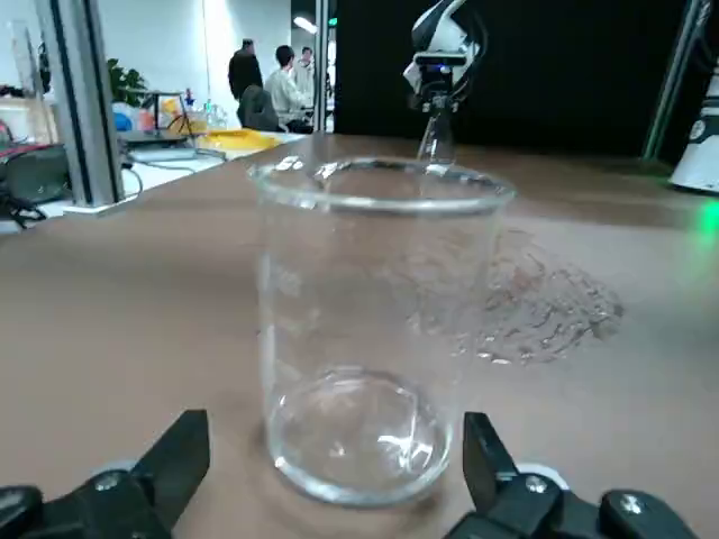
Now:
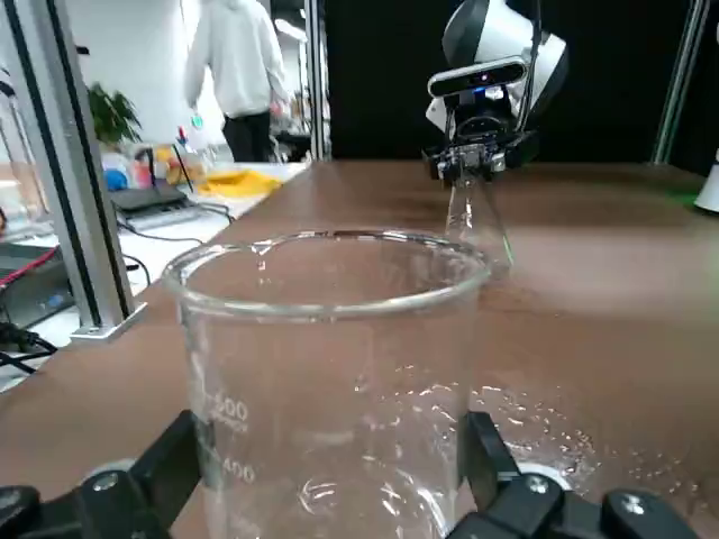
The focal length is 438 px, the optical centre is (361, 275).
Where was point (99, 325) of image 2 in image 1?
[91, 203]
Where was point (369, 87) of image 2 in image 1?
[373, 63]
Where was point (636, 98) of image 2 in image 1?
[630, 93]
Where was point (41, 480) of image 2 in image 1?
[27, 281]
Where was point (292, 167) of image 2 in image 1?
[293, 135]
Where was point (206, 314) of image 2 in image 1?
moved
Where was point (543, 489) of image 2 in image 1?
on the gripper
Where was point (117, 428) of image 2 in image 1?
[97, 261]
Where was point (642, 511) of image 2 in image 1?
on the gripper
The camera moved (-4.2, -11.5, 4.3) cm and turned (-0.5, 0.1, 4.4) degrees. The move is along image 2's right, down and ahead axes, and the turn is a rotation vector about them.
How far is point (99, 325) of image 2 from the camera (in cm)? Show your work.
Match in image 1: (91, 203)
Lens distortion: small
Corrected for the turn = (91, 203) rotated by (0.5, -0.1, -4.4) degrees = (85, 220)
Parallax in y = 220 - 325 = -105 px
Pixels from centre = 220 - 275 = -55 px
Depth = (focal length * move down - pixels from centre * move ahead) / parallax = (438 * (-11.5) - (-55) * 4.3) / (-105) = (-5037 - (-236.5)) / (-105) = -4800.5 / (-105) = 45.7 cm
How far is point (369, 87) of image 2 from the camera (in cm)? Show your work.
Match in image 1: (373, 63)
Lens distortion: small
Corrected for the turn = (373, 63) rotated by (0.5, -0.1, -4.4) degrees = (356, 58)
Parallax in y = 58 - 87 = -29 px
Pixels from centre = 58 - 275 = -217 px
Depth = (focal length * move down - pixels from centre * move ahead) / parallax = (438 * (-11.5) - (-217) * 4.3) / (-29) = (-5037 - (-933.1)) / (-29) = -4103.9 / (-29) = 141.5 cm
